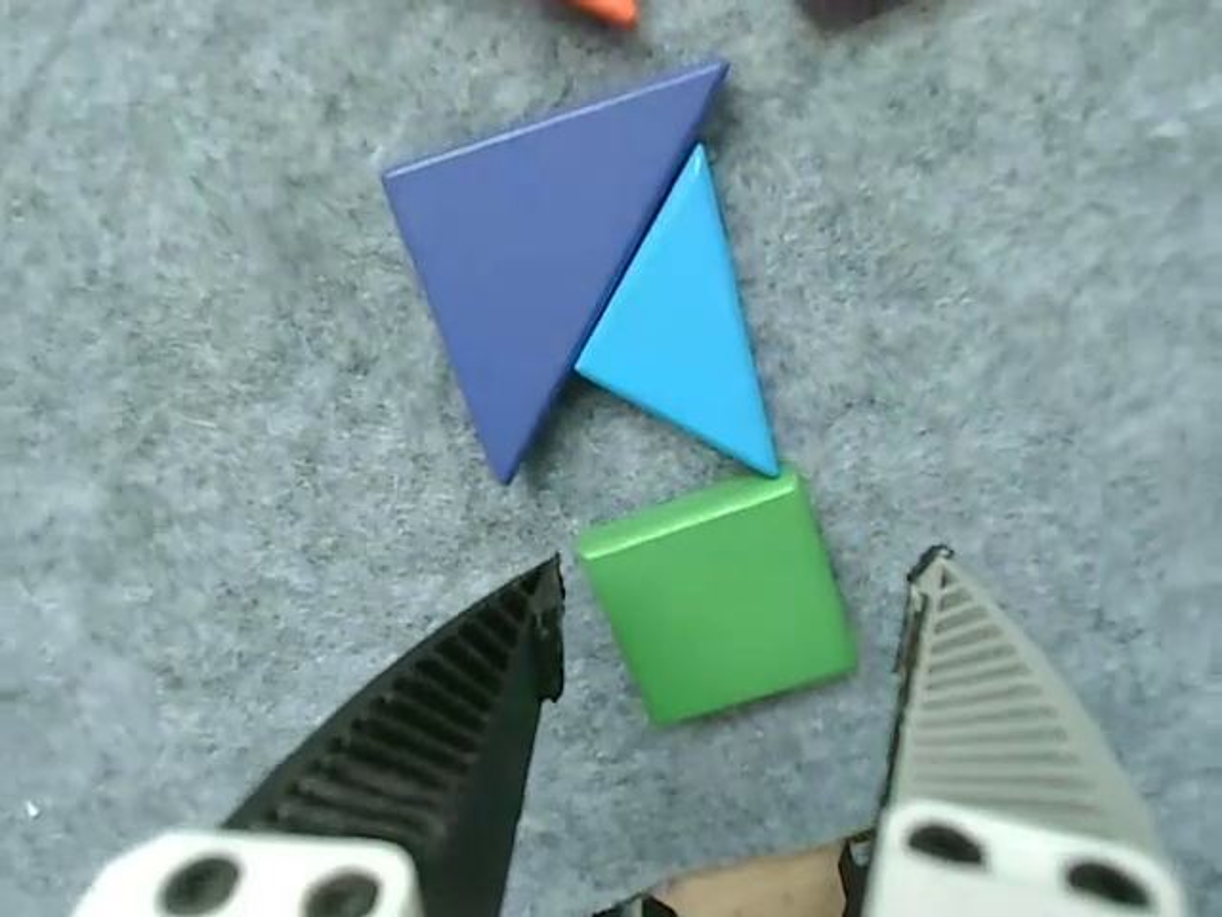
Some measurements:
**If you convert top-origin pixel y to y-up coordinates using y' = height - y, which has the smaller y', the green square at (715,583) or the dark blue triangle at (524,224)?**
the green square

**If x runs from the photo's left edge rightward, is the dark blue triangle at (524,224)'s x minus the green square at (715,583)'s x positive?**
no

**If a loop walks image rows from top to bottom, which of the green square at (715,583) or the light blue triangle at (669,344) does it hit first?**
the light blue triangle

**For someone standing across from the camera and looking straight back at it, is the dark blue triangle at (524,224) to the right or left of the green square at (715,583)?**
right

